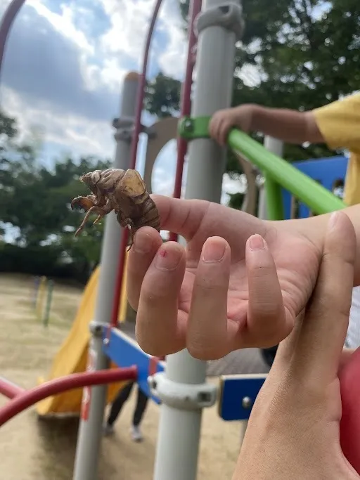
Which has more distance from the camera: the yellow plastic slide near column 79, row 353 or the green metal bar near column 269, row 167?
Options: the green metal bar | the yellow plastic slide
the yellow plastic slide
